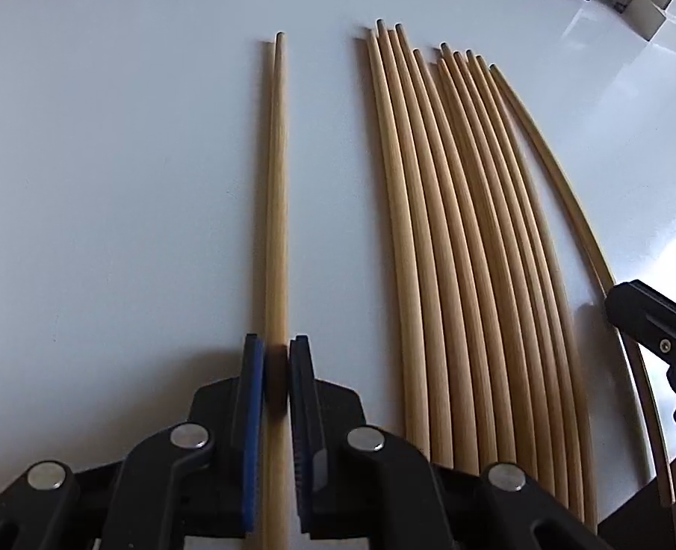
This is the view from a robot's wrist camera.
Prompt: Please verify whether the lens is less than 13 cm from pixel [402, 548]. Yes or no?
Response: Yes.

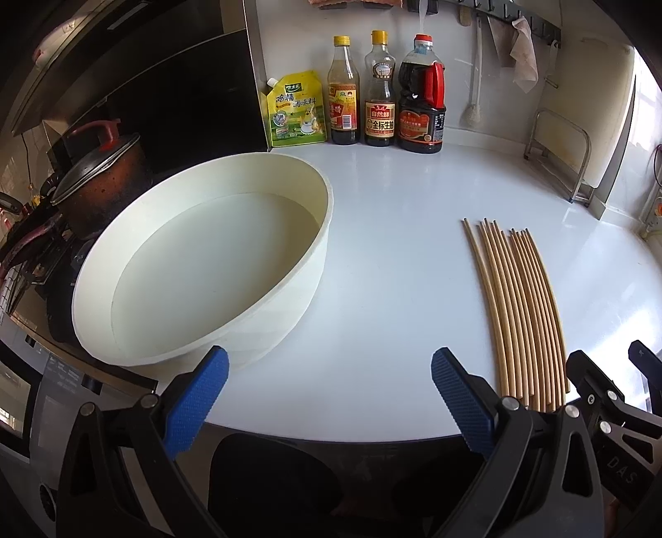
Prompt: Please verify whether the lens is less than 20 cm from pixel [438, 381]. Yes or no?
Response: Yes.

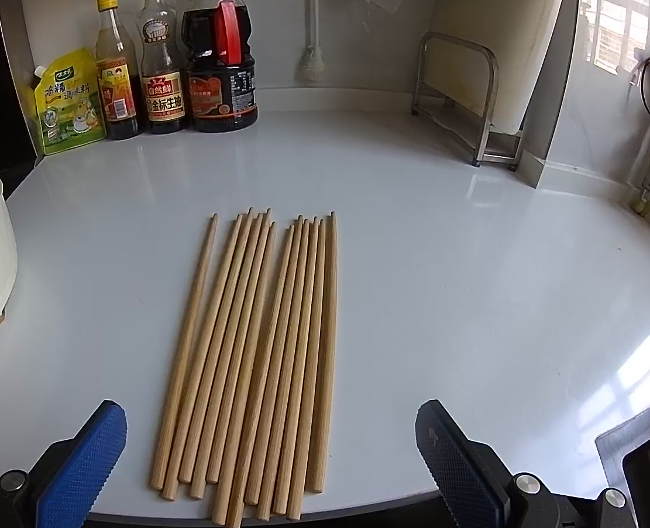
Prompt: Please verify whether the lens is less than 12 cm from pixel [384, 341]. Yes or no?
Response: No.

